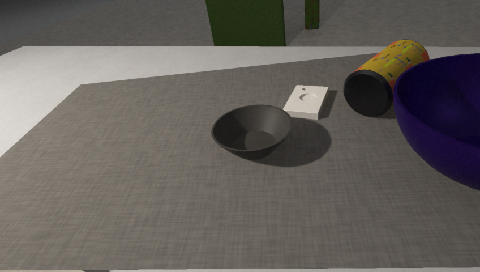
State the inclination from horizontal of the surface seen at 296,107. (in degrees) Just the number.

0

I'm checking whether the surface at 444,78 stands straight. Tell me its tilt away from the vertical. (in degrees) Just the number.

18

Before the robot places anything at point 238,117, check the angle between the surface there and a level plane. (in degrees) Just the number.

56

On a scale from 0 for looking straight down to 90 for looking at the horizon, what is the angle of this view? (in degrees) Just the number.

55

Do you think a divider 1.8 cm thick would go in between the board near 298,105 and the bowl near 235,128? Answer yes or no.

yes

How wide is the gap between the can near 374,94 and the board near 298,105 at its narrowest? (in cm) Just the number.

3.1

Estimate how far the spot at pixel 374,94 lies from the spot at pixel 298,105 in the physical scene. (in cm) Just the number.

10.2

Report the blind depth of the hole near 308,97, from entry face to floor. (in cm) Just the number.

0.3

